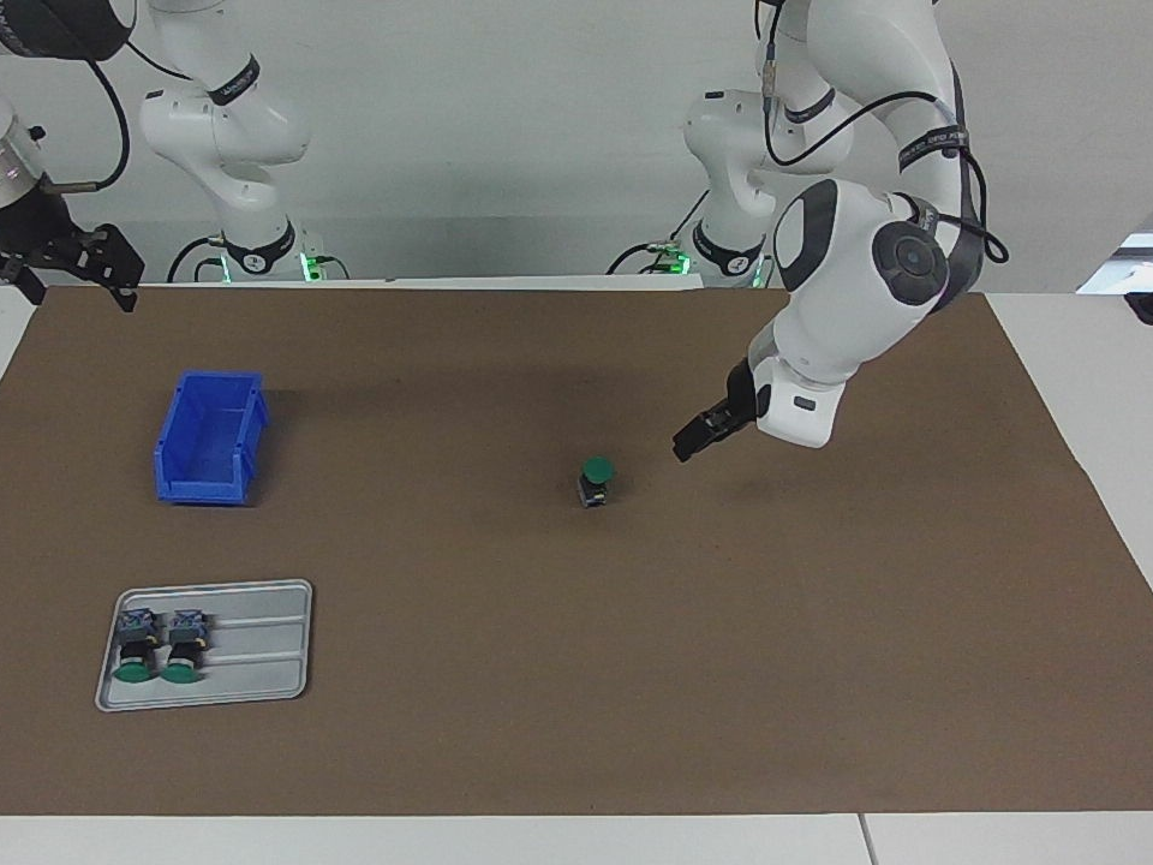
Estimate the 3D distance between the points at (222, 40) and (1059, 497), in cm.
130.7
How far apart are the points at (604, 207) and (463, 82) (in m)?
0.484
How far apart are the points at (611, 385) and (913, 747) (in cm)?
59.7
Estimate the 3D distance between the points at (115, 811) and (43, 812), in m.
0.074
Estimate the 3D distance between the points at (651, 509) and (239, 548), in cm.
54.9
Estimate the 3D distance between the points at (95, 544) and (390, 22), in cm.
114.7
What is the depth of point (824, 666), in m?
0.879
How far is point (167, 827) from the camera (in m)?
0.771
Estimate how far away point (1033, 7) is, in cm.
151.0
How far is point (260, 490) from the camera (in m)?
1.008
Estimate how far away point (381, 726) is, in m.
0.834
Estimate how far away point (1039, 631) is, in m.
0.917
